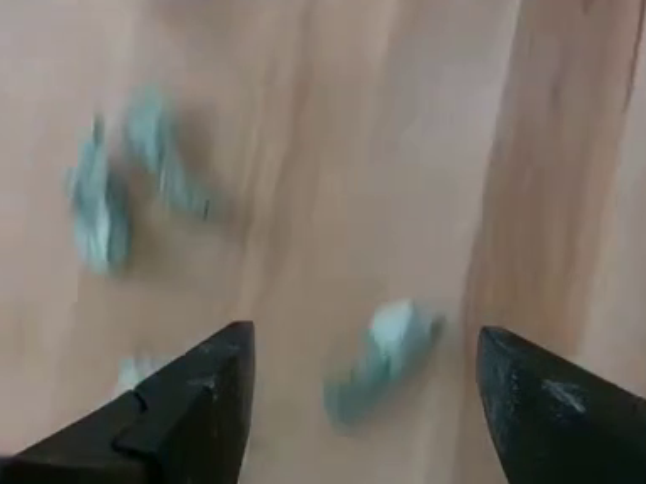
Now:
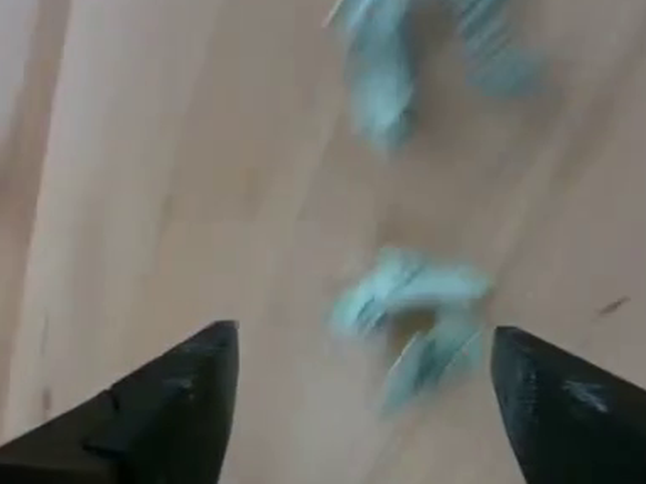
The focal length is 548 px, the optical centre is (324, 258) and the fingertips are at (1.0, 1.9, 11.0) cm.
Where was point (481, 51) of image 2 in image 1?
[177, 197]
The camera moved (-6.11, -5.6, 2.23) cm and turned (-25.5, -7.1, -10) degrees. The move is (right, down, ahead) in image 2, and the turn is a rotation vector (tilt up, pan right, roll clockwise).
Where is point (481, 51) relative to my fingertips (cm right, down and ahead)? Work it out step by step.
Match in image 1: (177, 197)
Lens distortion: small
Corrected for the turn = (177, 197) rotated by (25.5, 7.1, 10) degrees = (267, -100)
Disparity in x = 267 - 481 = -214 px
Pixels from centre = 267 - 324 = -57 px
Depth = (focal length * move right - pixels from centre * move ahead) / disparity = (548 * (-6.11) - (-57) * 2.23) / (-214) = (-3348.28 - (-127.11)) / (-214) = -3221.17 / (-214) = 15.1 cm
Right of the camera = (x - centre x) * depth / focal length = (481 - 324) * 15.1 / 548 = 4.3 cm
Down from the camera = (y - centre y) * depth / focal length = (51 - 258) * 15.1 / 548 = -5.7 cm
Offset = (right, down, depth) - fingertips = (4.3, -5.7, 15.1) - (1.0, 1.9, 11.0) = (3.3, -7.6, 4.1) cm
If I closed now, would that point be between the fingertips? no
